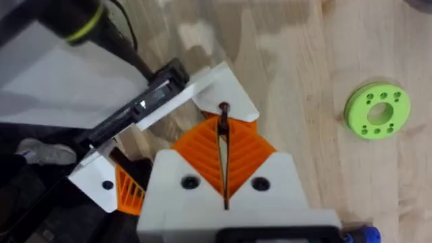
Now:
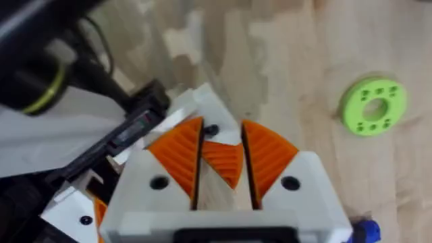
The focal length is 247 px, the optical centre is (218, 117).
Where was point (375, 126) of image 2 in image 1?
[379, 130]
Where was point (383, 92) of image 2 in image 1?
[388, 96]
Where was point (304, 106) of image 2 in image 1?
[309, 107]
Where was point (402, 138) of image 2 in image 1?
[406, 145]
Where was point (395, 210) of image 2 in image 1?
[397, 219]
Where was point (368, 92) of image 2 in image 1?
[373, 95]
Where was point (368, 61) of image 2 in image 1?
[374, 66]
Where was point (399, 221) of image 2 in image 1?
[401, 230]
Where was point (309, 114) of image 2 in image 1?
[314, 114]
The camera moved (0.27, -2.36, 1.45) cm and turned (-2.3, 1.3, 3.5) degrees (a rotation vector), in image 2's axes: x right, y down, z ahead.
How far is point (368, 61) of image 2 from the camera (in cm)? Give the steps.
Match in image 1: (374, 66)
Lens distortion: small
Corrected for the turn = (374, 66) rotated by (2.3, -1.3, -3.5) degrees = (364, 47)
Shift in y = 47 − 61 = -14 px
Pixels from centre = 47 − 117 = -70 px
Depth = (focal length × move down − pixels from centre × move ahead) ÷ shift = (247 × (-2.36) − (-70) × 1.45) ÷ (-14) = (-582.92 − (-101.5)) ÷ (-14) = -481.42 ÷ (-14) = 34.4 cm
